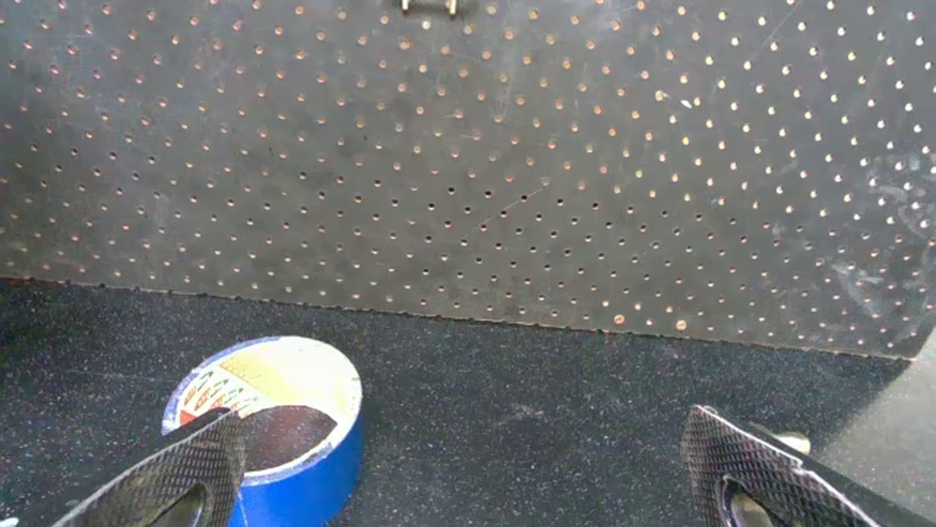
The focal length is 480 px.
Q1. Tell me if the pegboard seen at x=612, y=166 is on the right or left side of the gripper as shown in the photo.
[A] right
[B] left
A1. A

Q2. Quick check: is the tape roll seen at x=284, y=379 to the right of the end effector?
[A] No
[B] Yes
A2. A

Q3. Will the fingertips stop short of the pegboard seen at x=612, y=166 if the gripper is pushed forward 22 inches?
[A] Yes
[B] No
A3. B

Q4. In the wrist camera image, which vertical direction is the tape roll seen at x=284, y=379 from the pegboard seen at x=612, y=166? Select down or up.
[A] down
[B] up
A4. A

